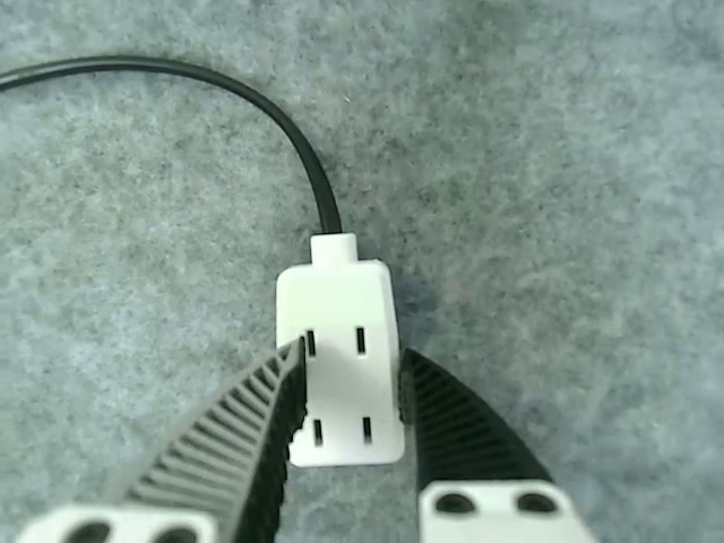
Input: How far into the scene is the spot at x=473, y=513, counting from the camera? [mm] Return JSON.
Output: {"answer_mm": 75}
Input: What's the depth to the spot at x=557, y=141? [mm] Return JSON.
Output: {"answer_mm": 142}
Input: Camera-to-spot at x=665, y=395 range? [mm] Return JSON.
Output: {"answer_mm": 150}
